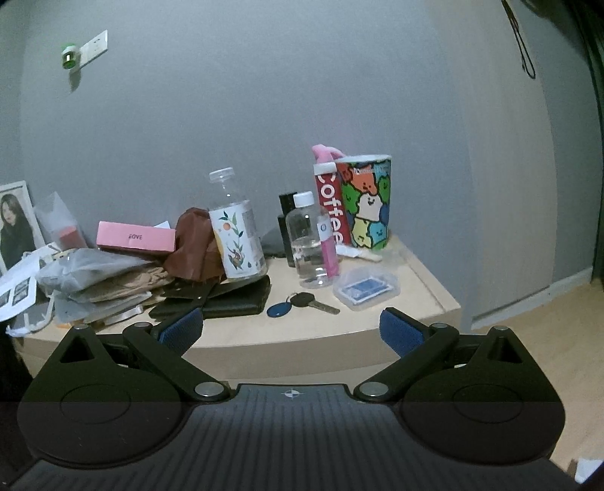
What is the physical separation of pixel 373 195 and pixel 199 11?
0.640m

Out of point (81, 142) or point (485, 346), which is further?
point (81, 142)

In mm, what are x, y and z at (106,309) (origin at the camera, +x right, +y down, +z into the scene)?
(-279, 103, 346)

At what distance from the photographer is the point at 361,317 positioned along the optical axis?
27.2 cm

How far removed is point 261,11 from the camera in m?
0.506

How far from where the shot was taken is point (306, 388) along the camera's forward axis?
5.9 cm

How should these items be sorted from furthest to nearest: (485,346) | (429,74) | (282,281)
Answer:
(429,74)
(282,281)
(485,346)

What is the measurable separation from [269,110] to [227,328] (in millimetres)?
477

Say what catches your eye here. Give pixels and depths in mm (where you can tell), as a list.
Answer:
- clear plastic card box (365, 289)
- labelled clear bottle (235, 233)
- small clear bottle (307, 242)
- blue fob (279, 309): 319 mm
- red coffee box (328, 208)
- cartoon cup (365, 199): 411 mm

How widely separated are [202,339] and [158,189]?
1.640ft

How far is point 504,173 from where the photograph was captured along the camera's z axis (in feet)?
1.854

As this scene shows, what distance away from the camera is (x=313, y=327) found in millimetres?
276

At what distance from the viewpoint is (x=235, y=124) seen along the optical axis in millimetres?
595

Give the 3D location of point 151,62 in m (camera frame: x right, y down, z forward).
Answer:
(-0.370, -0.468, 0.559)

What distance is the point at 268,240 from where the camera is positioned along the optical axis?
57.3 cm

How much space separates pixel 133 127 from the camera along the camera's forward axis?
0.614 metres

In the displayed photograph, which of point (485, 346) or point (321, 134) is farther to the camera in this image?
point (321, 134)

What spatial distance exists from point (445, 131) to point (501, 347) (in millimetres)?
632
